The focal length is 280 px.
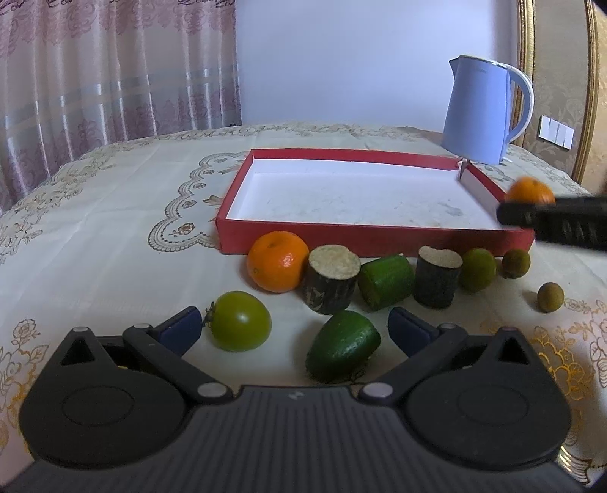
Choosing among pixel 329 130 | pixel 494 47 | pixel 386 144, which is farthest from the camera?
pixel 494 47

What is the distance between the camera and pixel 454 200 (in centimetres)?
32.2

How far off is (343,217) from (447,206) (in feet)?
0.47

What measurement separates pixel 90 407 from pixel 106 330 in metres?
0.15

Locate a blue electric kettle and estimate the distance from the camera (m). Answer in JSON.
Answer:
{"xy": [482, 113], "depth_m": 0.447}

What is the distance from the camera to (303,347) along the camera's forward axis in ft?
0.53

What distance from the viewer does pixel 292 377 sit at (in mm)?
142

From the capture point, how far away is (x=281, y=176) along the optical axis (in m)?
0.36

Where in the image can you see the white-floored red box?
(329, 238)

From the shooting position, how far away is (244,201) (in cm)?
30.6

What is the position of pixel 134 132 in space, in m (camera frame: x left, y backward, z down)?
(0.586, -0.844, -0.392)

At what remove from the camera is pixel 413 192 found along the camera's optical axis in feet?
1.10

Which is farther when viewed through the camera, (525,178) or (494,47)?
(494,47)

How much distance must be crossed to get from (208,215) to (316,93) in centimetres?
105.4

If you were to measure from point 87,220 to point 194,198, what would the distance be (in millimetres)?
149

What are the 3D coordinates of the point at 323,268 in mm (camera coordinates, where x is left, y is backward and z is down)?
(-16, -170, 17)

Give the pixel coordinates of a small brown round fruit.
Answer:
(550,297)

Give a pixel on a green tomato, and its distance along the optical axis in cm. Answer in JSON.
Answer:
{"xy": [240, 320], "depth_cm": 14.3}

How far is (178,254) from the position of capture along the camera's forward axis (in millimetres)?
234

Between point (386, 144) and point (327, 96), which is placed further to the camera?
point (327, 96)

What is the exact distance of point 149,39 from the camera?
2.266 feet
